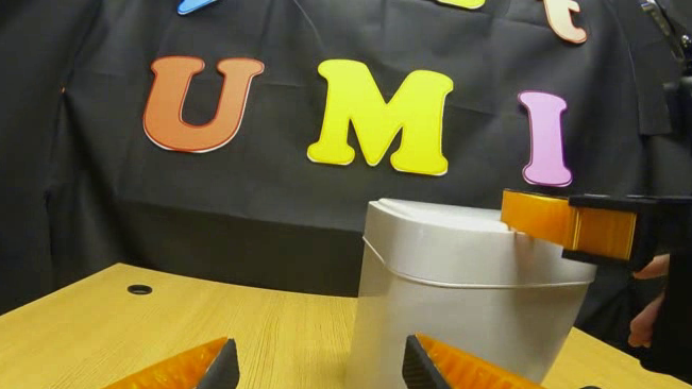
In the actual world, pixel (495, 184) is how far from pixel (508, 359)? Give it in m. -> 0.629
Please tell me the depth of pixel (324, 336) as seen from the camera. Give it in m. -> 0.506
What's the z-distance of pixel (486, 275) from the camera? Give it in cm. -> 20.8
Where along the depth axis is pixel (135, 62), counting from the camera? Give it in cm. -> 70.2
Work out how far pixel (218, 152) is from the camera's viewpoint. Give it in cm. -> 74.7
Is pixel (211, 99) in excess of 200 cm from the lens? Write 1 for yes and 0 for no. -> 0
